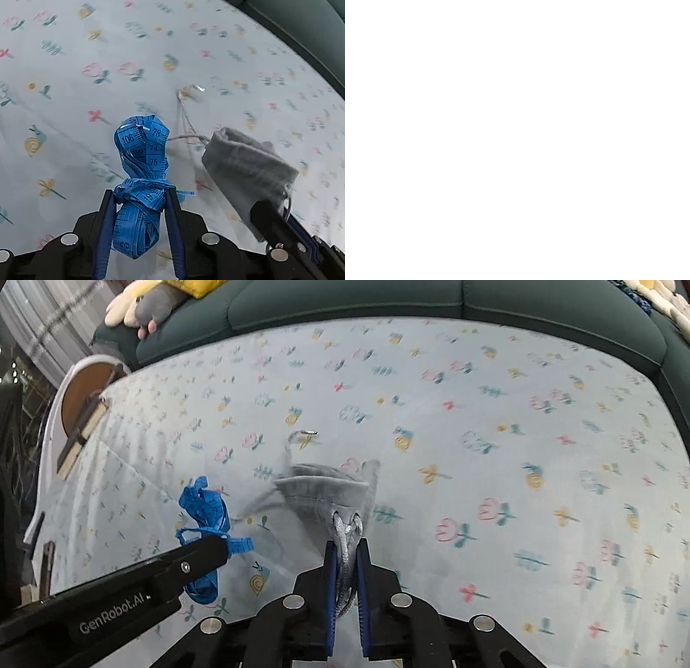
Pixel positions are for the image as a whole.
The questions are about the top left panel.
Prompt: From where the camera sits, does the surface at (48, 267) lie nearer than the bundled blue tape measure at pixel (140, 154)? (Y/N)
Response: Y.

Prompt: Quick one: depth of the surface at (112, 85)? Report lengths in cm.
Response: Looks like 17.5 cm.

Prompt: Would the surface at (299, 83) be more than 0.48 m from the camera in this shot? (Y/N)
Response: N.

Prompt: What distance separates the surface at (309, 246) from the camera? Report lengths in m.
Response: It's 0.118 m away.

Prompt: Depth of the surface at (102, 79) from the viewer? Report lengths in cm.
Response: Maybe 17.3 cm.

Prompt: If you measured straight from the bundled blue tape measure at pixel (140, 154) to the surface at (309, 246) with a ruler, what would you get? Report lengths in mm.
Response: Roughly 122 mm.

